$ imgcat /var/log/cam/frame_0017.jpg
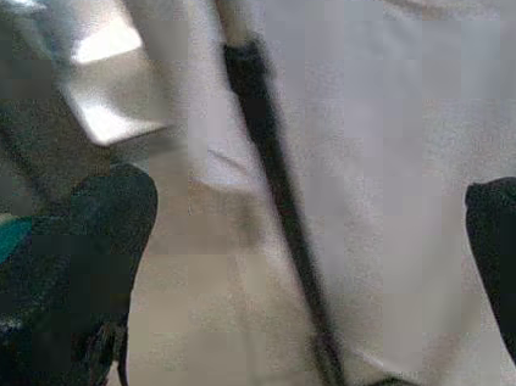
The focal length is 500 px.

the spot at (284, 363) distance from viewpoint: 914 millimeters
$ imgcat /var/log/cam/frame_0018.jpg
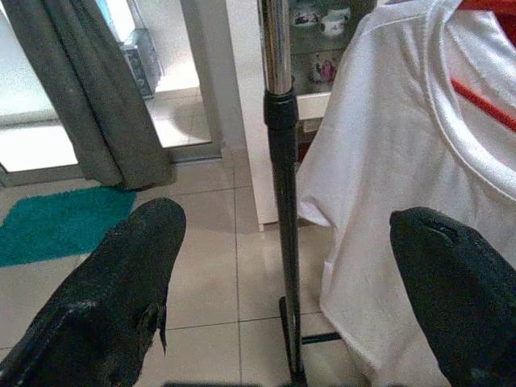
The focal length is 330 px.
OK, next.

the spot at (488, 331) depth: 63 millimeters
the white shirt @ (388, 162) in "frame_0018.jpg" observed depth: 397 millimeters
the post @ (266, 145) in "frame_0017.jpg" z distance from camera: 341 millimeters
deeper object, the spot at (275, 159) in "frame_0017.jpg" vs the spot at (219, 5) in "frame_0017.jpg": the spot at (275, 159) in "frame_0017.jpg"
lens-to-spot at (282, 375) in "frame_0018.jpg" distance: 792 millimeters
